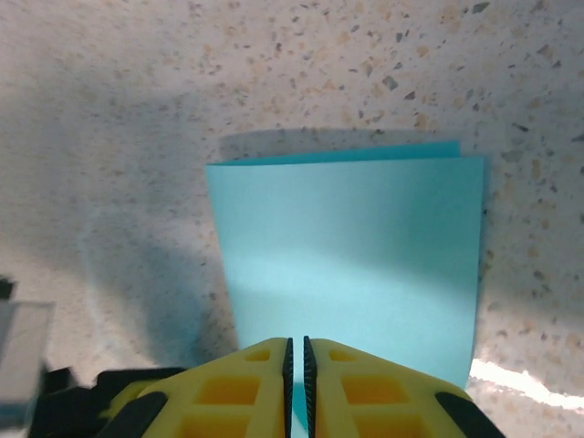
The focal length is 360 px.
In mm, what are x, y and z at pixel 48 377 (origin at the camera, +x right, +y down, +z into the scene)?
(-118, 75, 171)

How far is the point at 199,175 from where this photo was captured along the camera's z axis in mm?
163

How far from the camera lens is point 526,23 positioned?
87mm

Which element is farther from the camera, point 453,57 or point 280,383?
point 453,57

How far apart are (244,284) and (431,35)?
0.117 meters

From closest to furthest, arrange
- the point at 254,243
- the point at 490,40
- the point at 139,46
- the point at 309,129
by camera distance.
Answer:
1. the point at 490,40
2. the point at 309,129
3. the point at 254,243
4. the point at 139,46

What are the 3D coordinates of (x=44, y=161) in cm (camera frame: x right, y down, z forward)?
(-17.9, -4.4, 25.3)

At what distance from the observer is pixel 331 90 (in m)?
0.119

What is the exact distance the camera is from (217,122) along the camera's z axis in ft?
0.495

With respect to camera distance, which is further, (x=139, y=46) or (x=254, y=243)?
(x=139, y=46)

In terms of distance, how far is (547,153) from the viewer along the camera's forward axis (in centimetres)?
8.9

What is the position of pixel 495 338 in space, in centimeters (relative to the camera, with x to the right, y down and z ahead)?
(6.0, 3.4, 10.4)

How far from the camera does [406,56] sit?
0.104 m

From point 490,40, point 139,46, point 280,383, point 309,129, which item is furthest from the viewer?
point 139,46

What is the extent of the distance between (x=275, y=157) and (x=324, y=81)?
0.033 meters

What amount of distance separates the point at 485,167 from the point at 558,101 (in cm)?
2.2

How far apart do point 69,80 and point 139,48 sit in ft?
0.240

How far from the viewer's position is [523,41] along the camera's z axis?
88 millimetres

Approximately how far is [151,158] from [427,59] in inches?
5.40

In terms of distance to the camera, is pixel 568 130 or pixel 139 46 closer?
pixel 568 130

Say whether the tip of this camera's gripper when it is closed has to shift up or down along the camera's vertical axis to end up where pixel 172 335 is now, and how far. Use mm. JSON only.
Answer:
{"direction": "down", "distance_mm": 29}

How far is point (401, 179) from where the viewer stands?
0.363 ft

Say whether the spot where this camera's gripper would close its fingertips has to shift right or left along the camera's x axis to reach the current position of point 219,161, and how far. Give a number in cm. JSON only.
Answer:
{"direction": "left", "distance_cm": 3.3}

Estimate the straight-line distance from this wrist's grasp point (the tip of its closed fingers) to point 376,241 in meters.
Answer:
0.047

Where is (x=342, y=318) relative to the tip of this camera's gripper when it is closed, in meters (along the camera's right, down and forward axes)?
(0.017, 0.001, 0.040)

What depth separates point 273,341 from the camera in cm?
8.6
